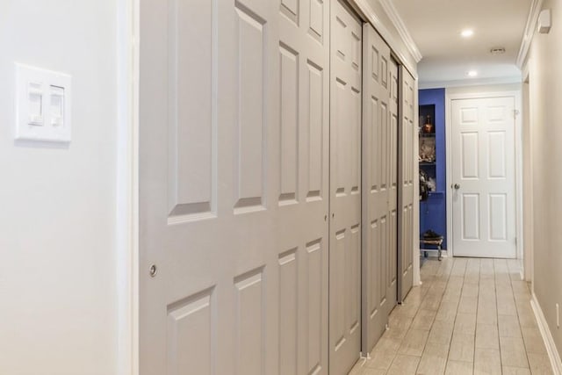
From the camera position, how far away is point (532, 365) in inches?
117

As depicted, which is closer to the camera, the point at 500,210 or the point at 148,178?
the point at 148,178

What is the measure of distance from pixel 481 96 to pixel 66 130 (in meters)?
6.93

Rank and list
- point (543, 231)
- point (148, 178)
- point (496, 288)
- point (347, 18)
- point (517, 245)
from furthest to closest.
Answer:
point (517, 245)
point (496, 288)
point (543, 231)
point (347, 18)
point (148, 178)

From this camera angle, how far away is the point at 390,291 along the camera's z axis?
3.97 m

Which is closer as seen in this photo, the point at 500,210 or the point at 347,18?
the point at 347,18

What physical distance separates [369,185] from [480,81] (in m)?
4.53

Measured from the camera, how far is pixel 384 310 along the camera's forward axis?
12.0ft

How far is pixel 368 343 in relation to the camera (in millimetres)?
3131

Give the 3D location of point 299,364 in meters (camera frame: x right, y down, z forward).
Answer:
(0.07, 0.73, 2.06)

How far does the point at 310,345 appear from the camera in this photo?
221 centimetres

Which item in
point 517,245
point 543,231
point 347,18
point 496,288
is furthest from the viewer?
point 517,245

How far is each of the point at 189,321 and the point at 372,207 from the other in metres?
2.19

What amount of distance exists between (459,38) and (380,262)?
2.49 meters

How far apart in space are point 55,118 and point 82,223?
0.19 m

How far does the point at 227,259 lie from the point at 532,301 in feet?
12.5

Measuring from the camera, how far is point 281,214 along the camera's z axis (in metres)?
1.91

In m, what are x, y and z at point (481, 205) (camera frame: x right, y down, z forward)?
(2.80, 0.26, 6.96)

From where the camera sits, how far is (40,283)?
0.83m

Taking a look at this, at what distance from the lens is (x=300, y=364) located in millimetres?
2086

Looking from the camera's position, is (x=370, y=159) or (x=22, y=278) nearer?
(x=22, y=278)

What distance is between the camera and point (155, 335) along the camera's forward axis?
1133 millimetres

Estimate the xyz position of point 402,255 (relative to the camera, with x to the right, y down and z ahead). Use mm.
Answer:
(1087, 604, 4453)
